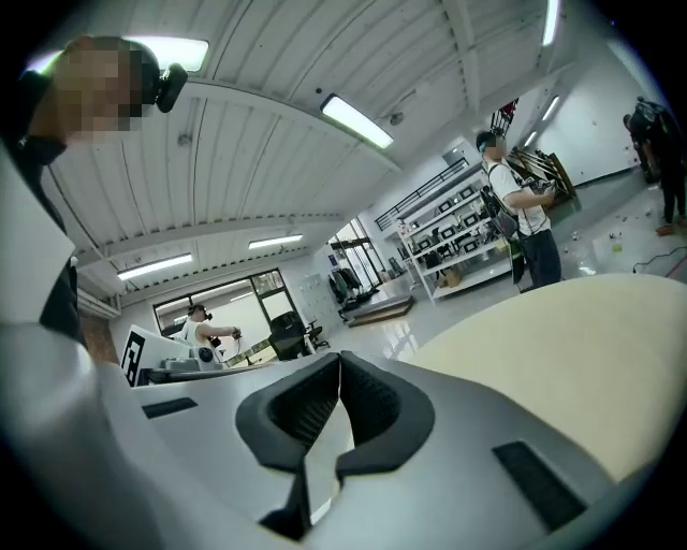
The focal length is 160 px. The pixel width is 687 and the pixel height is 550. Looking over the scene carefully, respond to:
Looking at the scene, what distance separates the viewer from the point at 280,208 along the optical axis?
9.534 ft

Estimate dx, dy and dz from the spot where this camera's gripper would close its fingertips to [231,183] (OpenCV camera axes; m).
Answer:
(-1.422, -1.213, 1.656)

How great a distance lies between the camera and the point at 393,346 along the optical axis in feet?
7.847

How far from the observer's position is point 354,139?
1775mm

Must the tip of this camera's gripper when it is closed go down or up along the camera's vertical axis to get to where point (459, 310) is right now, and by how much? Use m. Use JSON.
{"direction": "down", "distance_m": 0.577}

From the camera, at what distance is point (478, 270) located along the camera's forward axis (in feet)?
8.757

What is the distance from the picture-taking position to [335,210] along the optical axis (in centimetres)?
407.5

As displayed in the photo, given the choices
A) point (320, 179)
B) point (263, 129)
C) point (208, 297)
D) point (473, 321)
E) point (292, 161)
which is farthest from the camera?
point (208, 297)

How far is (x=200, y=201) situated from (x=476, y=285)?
469.7 cm

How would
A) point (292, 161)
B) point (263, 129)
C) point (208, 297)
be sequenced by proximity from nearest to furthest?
1. point (263, 129)
2. point (292, 161)
3. point (208, 297)

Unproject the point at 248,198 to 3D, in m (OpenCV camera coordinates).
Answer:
(-1.404, -1.123, 2.197)

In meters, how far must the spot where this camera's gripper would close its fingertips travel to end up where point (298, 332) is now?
2.093

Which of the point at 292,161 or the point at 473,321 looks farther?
the point at 292,161

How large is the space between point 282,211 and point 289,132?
165.6 centimetres

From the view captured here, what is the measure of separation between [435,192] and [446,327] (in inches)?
89.07

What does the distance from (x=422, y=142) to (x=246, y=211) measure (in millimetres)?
3648

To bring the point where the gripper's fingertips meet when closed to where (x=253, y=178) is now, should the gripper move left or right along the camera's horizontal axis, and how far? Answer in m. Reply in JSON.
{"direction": "left", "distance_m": 1.174}

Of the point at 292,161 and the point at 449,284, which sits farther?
the point at 449,284

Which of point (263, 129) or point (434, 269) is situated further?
point (434, 269)

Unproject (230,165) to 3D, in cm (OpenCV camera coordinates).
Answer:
(-129.6, -124.6, 151.4)

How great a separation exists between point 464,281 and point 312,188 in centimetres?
331.0

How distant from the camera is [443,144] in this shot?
238.5 cm

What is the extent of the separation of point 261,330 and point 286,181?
3.969 m

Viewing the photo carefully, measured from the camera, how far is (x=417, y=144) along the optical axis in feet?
8.624

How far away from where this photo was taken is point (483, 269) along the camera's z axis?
2.553 metres

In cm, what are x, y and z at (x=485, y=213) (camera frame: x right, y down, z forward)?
(244.5, -96.8, 209.8)

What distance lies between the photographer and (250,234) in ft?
10.444
